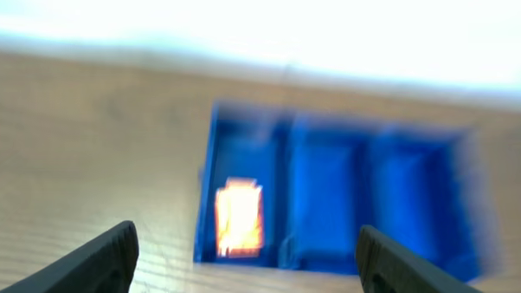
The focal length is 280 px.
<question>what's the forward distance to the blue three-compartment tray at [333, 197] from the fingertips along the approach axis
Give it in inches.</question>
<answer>Roughly 10.7 in.</answer>
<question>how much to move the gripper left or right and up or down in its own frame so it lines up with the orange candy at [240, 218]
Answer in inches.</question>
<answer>You'd move 0.5 in to the left and 7.0 in down.</answer>
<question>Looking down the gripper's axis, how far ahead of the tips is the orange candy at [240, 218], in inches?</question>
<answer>Roughly 8.0 in ahead of the tips.</answer>
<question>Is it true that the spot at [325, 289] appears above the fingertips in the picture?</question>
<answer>No.</answer>
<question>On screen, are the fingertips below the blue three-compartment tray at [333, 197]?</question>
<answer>Yes.</answer>
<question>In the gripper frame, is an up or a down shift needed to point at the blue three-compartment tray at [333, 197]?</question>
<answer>Move down.</answer>
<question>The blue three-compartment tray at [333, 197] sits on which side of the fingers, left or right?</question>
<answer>I'm going with right.</answer>
